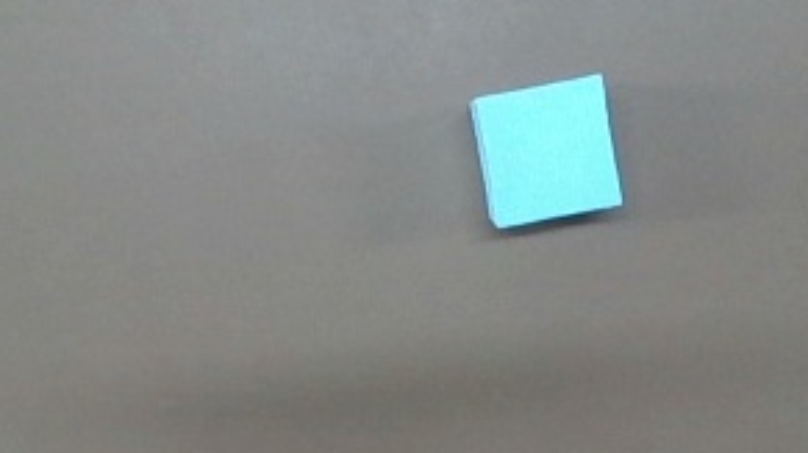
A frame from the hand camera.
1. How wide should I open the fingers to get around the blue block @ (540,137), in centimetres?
~6.5 centimetres
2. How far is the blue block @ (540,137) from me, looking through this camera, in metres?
~0.527 metres
